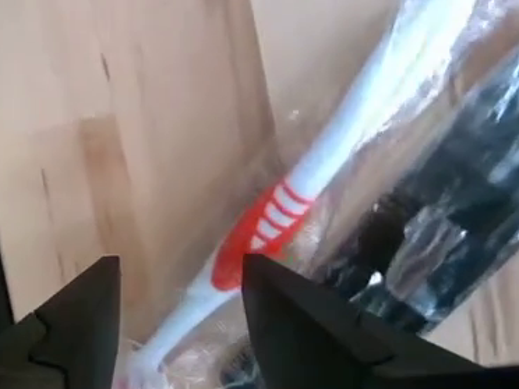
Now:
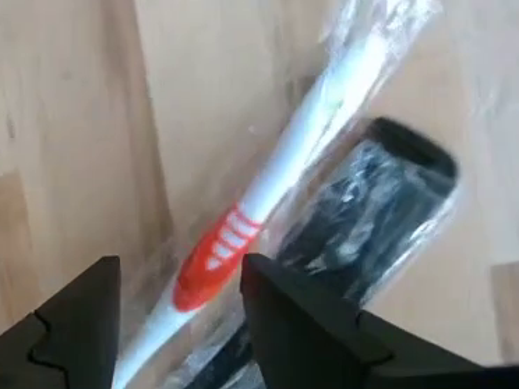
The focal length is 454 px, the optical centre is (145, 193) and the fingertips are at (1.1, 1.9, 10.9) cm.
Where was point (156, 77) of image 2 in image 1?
[260, 0]
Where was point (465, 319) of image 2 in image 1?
out of view
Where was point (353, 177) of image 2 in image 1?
[511, 82]
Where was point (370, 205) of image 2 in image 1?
out of view
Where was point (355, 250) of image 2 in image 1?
[509, 175]
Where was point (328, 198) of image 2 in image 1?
[475, 108]
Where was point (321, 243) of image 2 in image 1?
[461, 168]
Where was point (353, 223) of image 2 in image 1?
[508, 141]
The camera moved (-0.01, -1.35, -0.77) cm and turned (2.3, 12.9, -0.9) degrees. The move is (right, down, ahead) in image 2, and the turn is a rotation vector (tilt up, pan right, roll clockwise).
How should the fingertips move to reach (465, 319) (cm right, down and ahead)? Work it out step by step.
Same point in image 1: out of view, so can't triangulate
Depth by eye ≈ 13.7 cm
Right of the camera ≈ 9.8 cm
Down from the camera ≈ 3.9 cm
Offset = (right, down, depth) - fingertips = (9.8, 3.9, 13.7) - (1.1, 1.9, 10.9) = (8.7, 2.0, 2.8) cm
Would closing now pinch that exact spot? no
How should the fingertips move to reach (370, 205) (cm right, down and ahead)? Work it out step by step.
Same point in image 1: out of view, so can't triangulate
Depth by eye ≈ 13.0 cm
Right of the camera = (x - centre x) · depth / focal length = (370 - 145) · 13.0 / 454 = 6.4 cm
Down from the camera = (y - centre y) · depth / focal length = (205 - 193) · 13.0 / 454 = 0.3 cm
Offset = (right, down, depth) - fingertips = (6.4, 0.3, 13.0) - (1.1, 1.9, 10.9) = (5.3, -1.6, 2.1) cm
Would closing now pinch that exact spot? no
